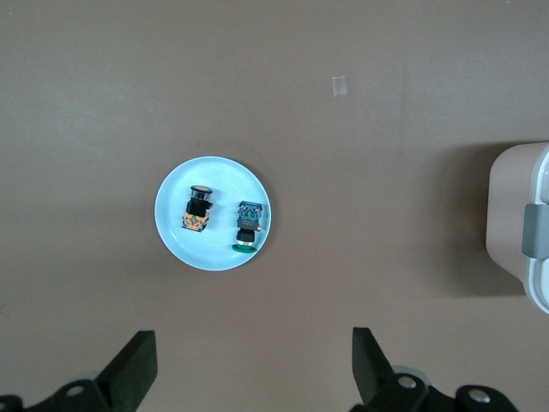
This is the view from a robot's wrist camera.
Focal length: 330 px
(1) Where in the image can you see a small blue-and-black component? Write "absent" for anything that's not in the picture.
Solution: (247, 226)
(2) Do you have the light blue plate in sight?
Solution: Yes.
(3) distance camera the spot at pixel (117, 329)
Solution: The spot at pixel (117, 329) lies at roughly 585 mm from the camera.
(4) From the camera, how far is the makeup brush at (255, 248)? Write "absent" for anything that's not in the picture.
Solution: absent
